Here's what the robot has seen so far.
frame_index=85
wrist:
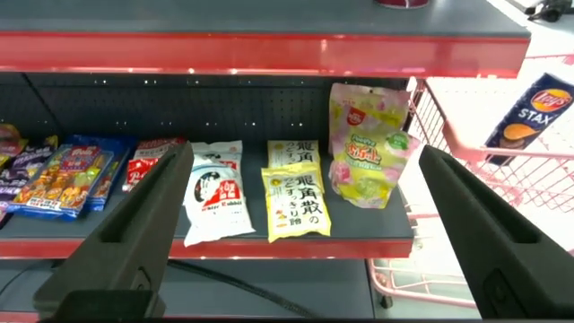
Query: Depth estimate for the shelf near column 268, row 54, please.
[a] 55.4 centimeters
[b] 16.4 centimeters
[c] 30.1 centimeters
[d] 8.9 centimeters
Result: [c] 30.1 centimeters
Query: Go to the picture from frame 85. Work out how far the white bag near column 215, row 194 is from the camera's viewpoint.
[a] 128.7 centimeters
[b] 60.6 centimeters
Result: [b] 60.6 centimeters
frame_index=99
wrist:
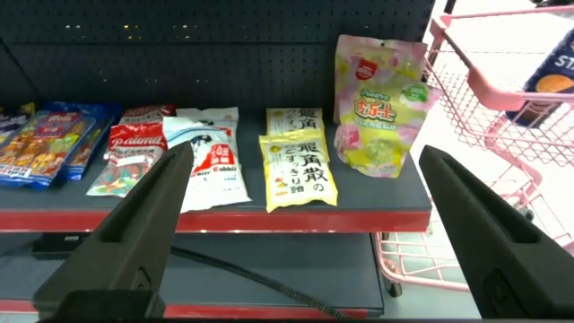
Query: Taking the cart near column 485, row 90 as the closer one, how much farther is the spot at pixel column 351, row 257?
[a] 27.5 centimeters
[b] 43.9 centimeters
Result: [b] 43.9 centimeters
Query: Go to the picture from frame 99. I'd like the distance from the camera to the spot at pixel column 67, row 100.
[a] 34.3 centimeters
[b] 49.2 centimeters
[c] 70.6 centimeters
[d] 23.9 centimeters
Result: [c] 70.6 centimeters
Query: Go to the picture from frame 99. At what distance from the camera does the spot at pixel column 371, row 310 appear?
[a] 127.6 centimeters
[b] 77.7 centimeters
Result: [b] 77.7 centimeters
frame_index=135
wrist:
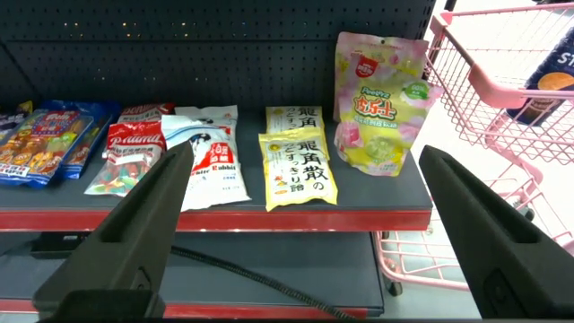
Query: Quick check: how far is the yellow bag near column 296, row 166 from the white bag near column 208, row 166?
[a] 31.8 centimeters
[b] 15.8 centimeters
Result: [b] 15.8 centimeters
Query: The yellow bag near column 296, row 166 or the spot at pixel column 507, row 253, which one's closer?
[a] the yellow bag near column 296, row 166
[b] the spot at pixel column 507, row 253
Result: [b] the spot at pixel column 507, row 253
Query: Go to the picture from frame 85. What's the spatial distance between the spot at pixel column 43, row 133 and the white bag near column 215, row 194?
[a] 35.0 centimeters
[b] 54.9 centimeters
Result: [b] 54.9 centimeters
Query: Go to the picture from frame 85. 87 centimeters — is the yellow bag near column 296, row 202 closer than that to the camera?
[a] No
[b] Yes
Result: [b] Yes
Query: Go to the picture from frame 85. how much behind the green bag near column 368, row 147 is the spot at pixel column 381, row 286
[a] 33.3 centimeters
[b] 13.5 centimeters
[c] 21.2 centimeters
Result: [a] 33.3 centimeters
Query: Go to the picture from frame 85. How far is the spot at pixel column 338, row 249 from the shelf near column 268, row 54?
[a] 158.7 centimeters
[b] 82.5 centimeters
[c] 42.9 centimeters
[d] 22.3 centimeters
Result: [c] 42.9 centimeters
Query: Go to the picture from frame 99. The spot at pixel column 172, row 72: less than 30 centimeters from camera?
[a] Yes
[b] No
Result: [b] No
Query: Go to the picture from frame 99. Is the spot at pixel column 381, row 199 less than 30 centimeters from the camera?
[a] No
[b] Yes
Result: [a] No
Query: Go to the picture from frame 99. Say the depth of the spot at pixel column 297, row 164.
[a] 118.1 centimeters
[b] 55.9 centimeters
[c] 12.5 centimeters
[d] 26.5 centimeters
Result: [b] 55.9 centimeters
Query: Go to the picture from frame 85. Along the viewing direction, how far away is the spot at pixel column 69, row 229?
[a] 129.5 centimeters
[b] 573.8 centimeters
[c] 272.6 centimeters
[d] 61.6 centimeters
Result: [d] 61.6 centimeters
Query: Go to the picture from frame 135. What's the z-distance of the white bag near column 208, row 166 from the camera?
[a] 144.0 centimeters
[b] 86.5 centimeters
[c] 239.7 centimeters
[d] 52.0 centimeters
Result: [d] 52.0 centimeters
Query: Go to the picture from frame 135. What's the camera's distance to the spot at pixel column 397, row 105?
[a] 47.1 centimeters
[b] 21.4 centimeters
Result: [a] 47.1 centimeters
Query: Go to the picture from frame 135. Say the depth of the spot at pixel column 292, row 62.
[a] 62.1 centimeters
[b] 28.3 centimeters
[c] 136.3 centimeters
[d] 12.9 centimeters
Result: [a] 62.1 centimeters
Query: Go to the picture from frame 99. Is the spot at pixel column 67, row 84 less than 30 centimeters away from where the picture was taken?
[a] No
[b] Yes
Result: [a] No
